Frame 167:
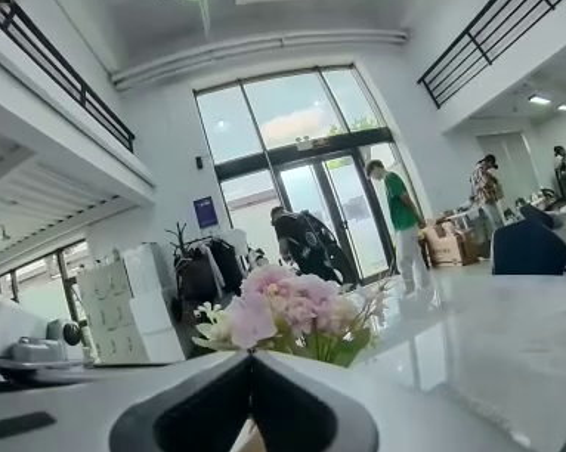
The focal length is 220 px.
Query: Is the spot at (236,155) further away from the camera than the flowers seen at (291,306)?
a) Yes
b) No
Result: a
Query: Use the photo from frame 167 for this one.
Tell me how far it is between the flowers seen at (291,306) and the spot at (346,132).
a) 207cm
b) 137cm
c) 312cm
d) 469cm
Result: d
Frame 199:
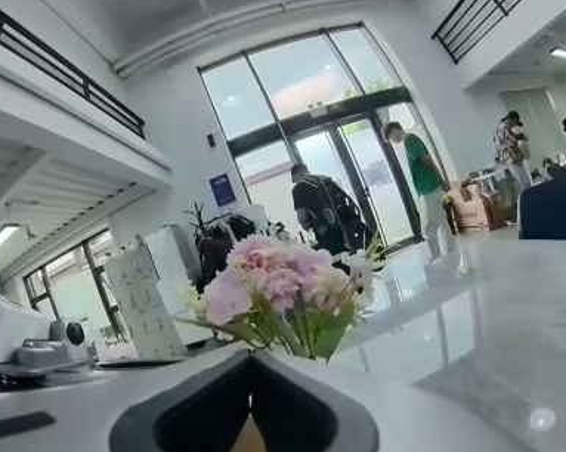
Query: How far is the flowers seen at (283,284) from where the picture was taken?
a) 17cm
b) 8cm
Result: a
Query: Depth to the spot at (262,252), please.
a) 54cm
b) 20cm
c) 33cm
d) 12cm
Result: b
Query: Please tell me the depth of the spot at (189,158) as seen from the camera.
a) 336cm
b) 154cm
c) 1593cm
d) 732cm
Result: a
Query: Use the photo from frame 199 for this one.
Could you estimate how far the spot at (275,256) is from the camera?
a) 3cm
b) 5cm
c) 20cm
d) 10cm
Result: c
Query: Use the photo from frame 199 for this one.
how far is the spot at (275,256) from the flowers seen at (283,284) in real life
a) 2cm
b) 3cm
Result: b
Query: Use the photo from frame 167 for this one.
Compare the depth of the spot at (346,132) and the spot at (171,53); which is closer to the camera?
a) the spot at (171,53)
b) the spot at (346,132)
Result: a
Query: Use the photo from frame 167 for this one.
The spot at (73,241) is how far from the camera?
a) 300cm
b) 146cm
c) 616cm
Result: a
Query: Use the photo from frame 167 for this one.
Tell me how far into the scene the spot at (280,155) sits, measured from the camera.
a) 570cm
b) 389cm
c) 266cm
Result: b
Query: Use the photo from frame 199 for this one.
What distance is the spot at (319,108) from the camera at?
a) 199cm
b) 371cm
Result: b
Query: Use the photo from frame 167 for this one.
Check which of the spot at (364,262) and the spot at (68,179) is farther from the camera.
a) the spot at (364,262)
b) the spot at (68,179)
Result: a
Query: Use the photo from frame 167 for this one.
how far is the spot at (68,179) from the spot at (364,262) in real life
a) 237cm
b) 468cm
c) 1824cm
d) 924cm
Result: b
